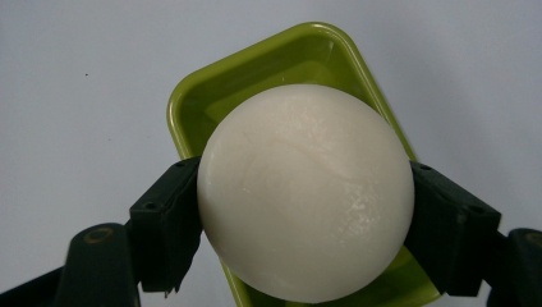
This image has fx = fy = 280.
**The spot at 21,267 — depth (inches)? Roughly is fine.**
Close to 6 inches.

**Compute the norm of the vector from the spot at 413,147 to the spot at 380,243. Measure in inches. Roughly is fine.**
approx 4 inches

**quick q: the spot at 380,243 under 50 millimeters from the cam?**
nope

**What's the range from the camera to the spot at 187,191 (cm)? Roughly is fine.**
Estimated at 8 centimeters.

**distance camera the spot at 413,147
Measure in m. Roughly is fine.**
Roughly 0.15 meters.

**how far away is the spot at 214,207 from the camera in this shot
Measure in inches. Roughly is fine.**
It's about 3 inches away.

